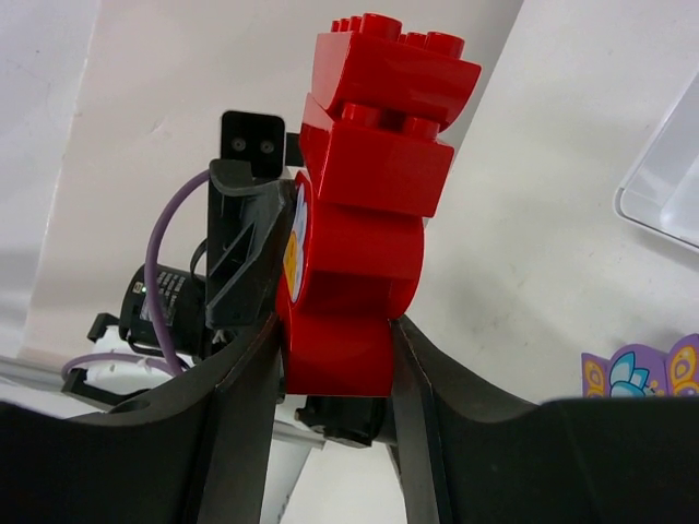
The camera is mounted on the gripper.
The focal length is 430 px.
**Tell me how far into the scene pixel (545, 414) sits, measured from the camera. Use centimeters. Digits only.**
3.4

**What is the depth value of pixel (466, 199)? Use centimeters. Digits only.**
59.6

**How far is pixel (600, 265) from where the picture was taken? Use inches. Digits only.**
13.6

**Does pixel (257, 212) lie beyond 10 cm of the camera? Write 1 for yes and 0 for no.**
1

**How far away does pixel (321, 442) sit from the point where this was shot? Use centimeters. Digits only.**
81.9

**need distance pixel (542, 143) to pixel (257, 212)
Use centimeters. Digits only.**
39.8

